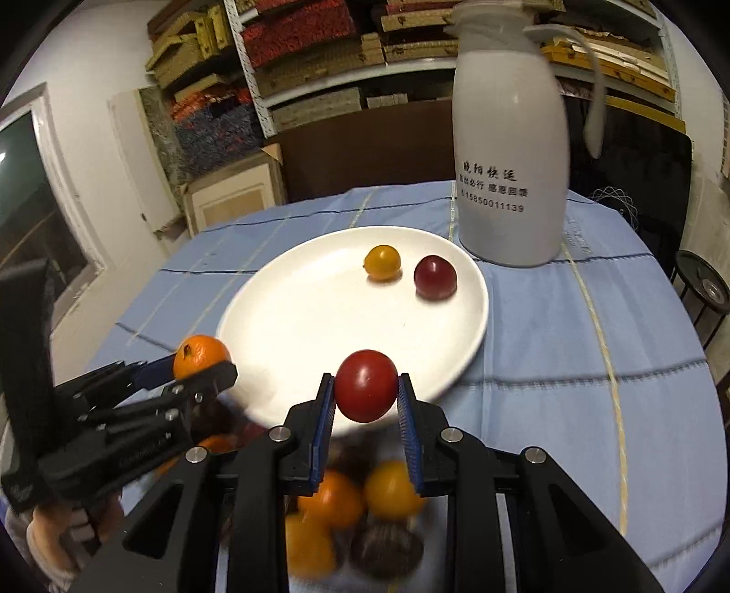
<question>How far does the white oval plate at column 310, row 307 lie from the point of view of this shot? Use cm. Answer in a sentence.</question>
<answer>The camera is 29.6 cm from the white oval plate at column 310, row 307.</answer>
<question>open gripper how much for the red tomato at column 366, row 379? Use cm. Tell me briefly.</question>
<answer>Around 2.6 cm across.</answer>
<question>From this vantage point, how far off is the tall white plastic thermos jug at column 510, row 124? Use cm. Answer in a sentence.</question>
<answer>I'd say 19.1 cm.</answer>
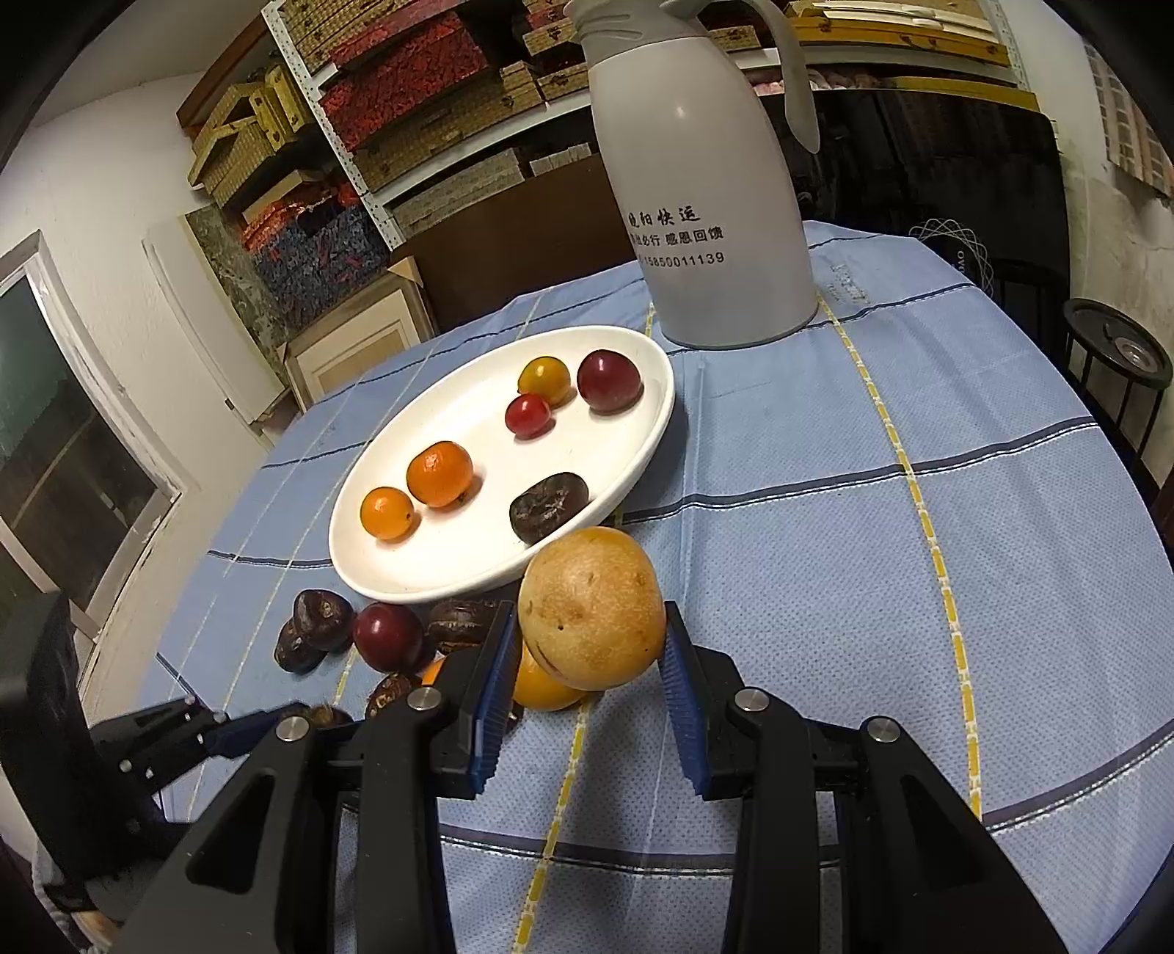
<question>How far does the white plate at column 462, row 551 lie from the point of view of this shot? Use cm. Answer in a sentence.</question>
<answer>The camera is 25.6 cm from the white plate at column 462, row 551.</answer>
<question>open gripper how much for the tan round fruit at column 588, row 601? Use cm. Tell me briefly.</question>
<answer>Around 3.5 cm across.</answer>
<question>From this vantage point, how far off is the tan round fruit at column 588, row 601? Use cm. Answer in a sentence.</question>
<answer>I'd say 10.2 cm.</answer>
